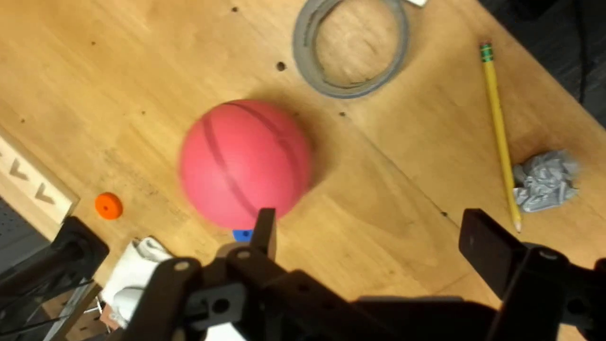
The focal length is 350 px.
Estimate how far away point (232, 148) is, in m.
0.27
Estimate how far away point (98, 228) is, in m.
0.51
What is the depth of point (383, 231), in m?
0.38
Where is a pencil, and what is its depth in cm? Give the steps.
Pixel: (499, 132)
Endpoints: (484, 44), (517, 231)
Size in pixels = √((517 - 484)² + (231 - 44)²) = 190 px
Physical size ≈ 17.8 cm
Depth = focal length · physical size / size in pixels = 350 · 17.8 / 190 = 32.8 cm
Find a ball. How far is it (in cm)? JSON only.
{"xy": [241, 166], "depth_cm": 27.4}
